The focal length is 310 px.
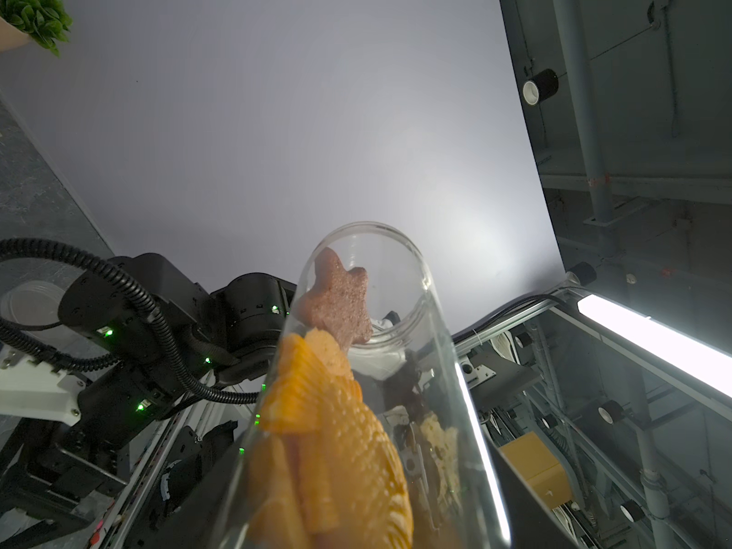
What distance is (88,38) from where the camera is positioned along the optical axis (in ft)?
1.735

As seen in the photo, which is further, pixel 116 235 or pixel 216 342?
pixel 116 235

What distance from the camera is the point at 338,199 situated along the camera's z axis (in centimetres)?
69.5

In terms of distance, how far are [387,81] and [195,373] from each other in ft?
2.081

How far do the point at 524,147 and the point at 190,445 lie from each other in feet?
2.994

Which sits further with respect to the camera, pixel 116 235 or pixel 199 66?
pixel 116 235

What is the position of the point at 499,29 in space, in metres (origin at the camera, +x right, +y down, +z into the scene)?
(0.276, -0.479, 0.651)

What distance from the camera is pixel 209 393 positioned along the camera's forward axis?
0.236 metres

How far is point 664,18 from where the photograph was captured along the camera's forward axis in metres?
1.837

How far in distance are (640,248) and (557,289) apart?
198.3 cm

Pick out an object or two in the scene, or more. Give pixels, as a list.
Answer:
- brown star cookie (338, 300)

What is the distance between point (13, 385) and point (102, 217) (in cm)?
52.8

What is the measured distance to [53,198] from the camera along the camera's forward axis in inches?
19.63

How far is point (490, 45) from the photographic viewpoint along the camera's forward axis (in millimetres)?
657

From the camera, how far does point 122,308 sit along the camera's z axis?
0.589 feet

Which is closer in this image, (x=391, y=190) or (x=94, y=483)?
(x=94, y=483)

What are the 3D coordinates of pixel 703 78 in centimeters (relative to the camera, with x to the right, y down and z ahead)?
(187.9, -103.0, 179.6)

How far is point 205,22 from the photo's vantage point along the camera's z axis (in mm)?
557
